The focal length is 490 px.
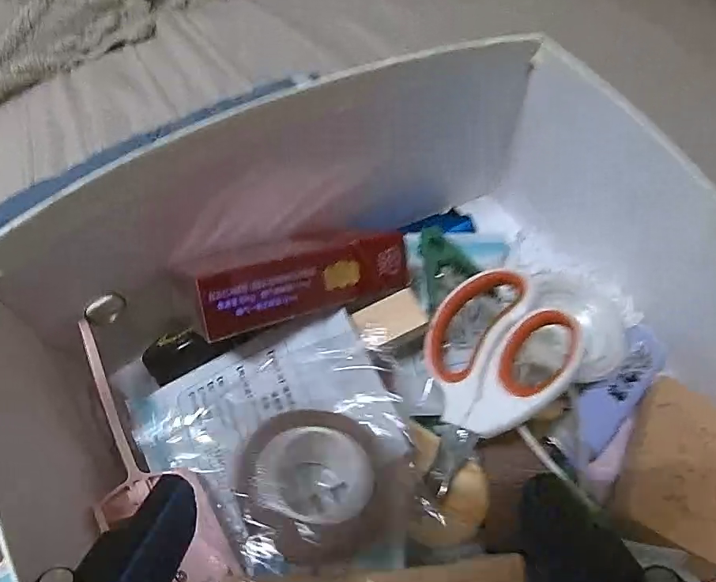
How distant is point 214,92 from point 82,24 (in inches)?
8.52

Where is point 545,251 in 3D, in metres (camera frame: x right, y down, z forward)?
(0.095, -0.022, 0.234)

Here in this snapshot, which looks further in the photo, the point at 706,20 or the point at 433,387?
the point at 706,20

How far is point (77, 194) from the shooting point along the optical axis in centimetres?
14.5

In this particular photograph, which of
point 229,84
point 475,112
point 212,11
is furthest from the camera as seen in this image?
point 212,11

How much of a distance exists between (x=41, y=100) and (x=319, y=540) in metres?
0.478

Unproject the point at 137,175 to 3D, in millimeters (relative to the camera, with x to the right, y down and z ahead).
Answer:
(-77, -42, 155)

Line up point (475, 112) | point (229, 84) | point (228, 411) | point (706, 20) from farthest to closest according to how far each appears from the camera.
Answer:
point (706, 20), point (229, 84), point (475, 112), point (228, 411)

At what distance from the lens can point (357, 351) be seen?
0.581ft

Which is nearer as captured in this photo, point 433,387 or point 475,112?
point 433,387

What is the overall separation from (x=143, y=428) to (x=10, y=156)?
32.7cm

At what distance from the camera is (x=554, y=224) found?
0.253 meters

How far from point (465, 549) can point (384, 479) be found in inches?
1.81

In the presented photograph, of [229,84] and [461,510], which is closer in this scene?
[461,510]

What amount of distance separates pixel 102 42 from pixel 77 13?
0.048 m

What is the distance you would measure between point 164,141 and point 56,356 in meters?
0.106

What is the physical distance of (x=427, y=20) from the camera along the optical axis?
43.1cm

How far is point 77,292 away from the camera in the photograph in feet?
0.571

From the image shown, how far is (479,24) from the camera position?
1.421ft

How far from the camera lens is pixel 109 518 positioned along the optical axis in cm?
14.1

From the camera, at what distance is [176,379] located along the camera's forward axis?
188 mm

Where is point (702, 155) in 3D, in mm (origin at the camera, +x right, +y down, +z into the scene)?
(311, -135, 350)

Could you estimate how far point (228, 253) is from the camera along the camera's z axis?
19.4cm
